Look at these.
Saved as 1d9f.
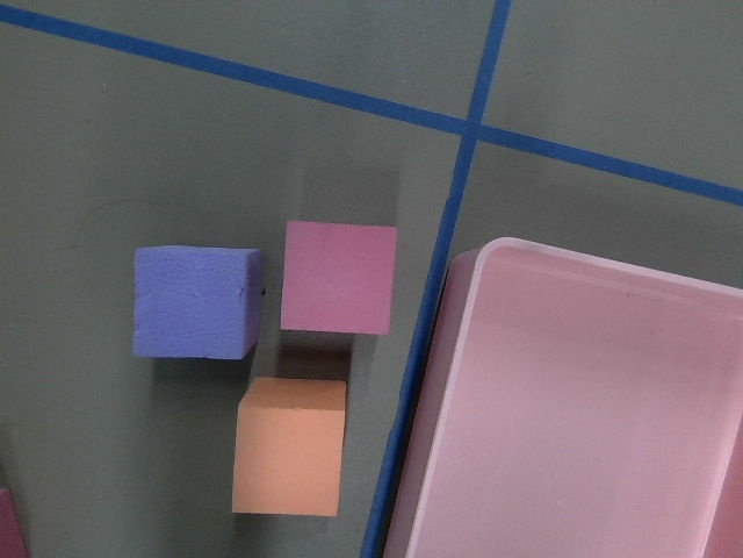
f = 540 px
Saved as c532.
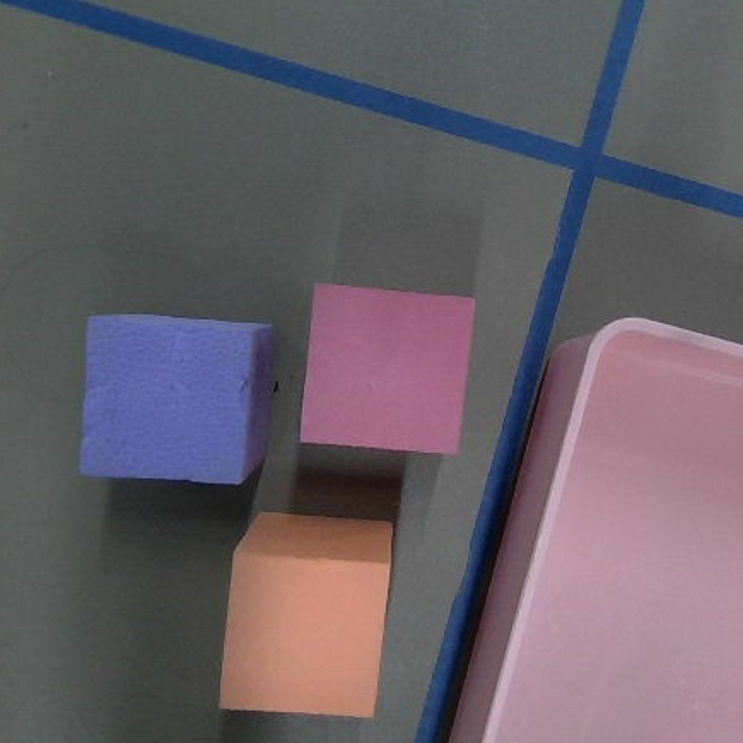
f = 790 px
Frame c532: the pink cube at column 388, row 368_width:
60 mm
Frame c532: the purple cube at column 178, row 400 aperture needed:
70 mm
